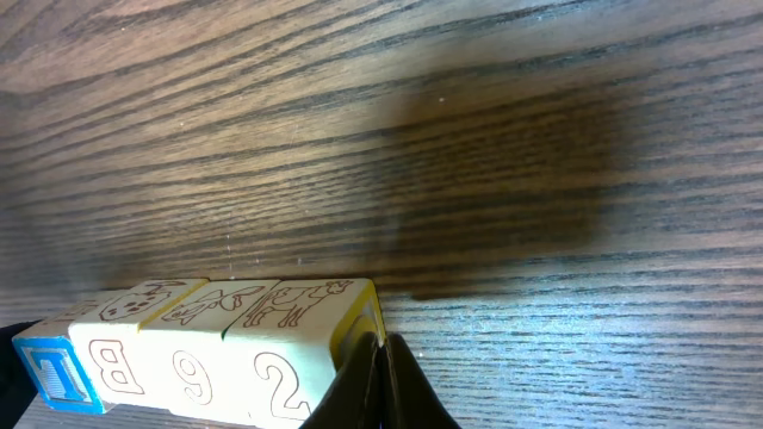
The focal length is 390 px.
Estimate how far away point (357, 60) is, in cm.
9.2
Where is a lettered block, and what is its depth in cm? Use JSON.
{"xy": [110, 349], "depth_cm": 11.2}
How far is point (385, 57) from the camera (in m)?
0.090
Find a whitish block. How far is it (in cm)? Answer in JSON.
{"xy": [194, 375], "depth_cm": 10.3}
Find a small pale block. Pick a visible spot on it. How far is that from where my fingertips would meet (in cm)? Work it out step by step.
Where the fingertips would meet: pixel (377, 354), depth ≈ 9.5 cm
Small pale block: pixel (287, 341), depth ≈ 8.9 cm
Ahead = object depth − fingertip depth = 8.9 − 9.5 = -0.6 cm
Right of the fingertips ≈ -2.0 cm
Down from the fingertips ≈ -0.5 cm
Distance = √(ahead² + right² + down²) = √((-0.6)² + (-2.0)² + (-0.5)²) = 2.1 cm
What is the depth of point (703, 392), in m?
0.091
